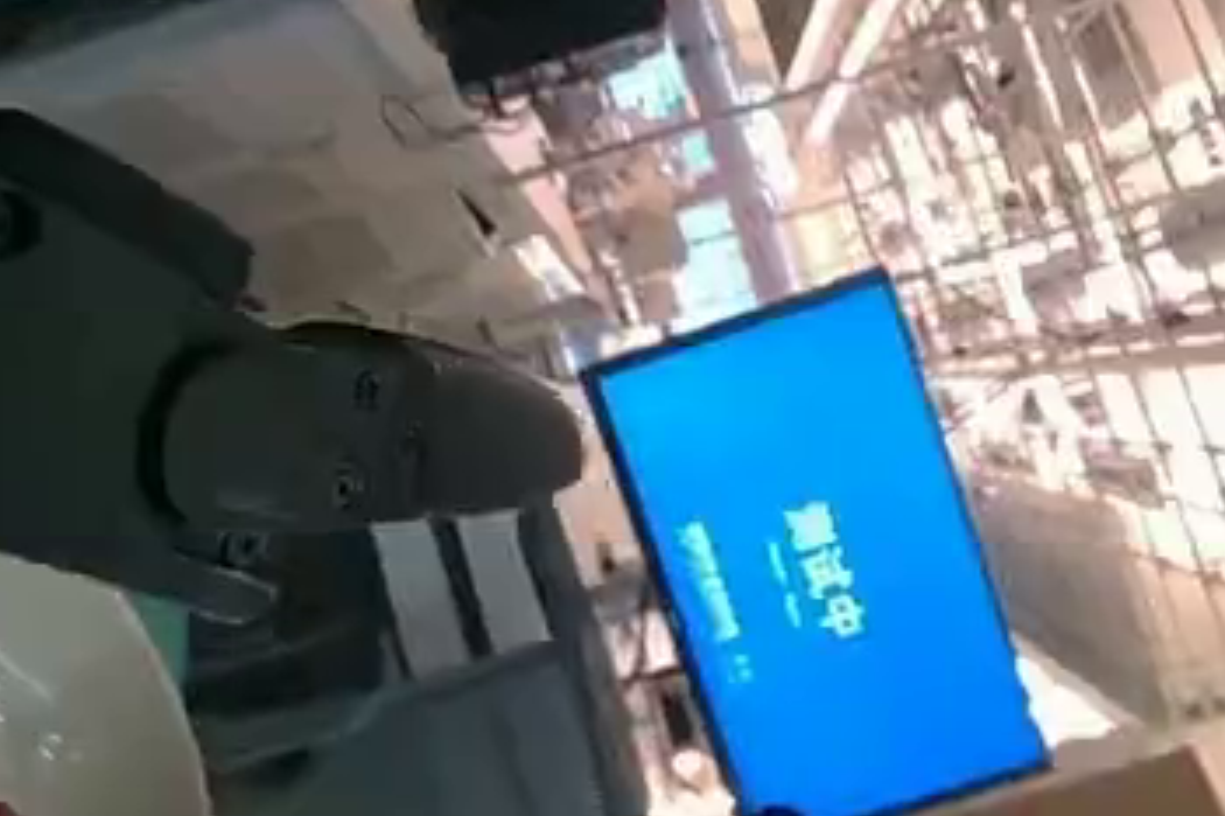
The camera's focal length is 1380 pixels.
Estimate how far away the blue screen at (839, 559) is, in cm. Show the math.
Physical span ≈ 32.6 cm
Opposite edges: (670, 616), (972, 515)
Span in the image = sqrt((972 - 670)^2 + (616 - 515)^2) = 318 px
Distance from the camera = focal length * physical span / span in the image = 1380 * 32.6 / 318 = 141.5 cm
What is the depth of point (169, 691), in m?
0.42
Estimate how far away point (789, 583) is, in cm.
140.9
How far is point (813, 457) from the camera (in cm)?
141.6
